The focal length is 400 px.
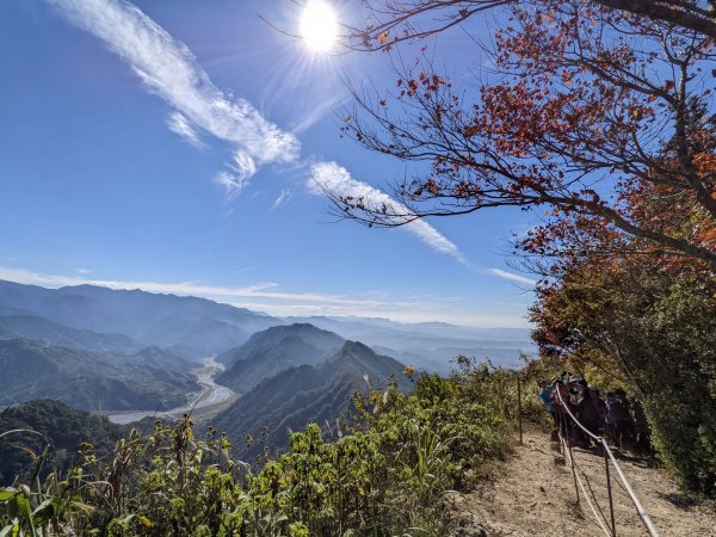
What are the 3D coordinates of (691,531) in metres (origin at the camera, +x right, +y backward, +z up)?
(4.25, -5.06, -3.35)

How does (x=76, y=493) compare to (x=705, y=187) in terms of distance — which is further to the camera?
(x=705, y=187)

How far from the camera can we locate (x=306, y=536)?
307 centimetres

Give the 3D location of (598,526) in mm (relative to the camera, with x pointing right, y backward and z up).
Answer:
(3001, -4961, -3225)

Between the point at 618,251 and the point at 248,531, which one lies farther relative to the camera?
the point at 618,251

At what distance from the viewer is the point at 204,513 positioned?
3.20 meters

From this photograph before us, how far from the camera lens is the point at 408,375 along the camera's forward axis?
27.5 feet

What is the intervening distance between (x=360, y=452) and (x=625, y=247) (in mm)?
5877

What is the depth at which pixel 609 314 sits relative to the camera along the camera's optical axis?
9.25 m

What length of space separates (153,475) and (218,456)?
1.91 ft

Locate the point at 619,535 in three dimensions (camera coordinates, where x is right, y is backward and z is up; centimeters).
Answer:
(322, -489, -328)

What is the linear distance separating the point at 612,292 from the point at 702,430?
503 cm

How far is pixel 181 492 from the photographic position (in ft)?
10.5

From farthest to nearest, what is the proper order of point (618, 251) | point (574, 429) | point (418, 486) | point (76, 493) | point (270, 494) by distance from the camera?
point (574, 429) > point (618, 251) > point (418, 486) > point (270, 494) > point (76, 493)

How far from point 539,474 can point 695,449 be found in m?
2.26

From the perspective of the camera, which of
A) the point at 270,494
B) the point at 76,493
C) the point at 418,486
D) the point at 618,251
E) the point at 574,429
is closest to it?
the point at 76,493

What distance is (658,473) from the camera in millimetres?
7449

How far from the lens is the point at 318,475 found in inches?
157

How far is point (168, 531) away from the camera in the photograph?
10.7 feet

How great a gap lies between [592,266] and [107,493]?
424 inches

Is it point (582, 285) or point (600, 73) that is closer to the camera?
point (600, 73)

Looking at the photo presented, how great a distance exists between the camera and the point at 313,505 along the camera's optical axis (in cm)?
388

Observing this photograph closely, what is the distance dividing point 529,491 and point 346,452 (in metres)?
3.31
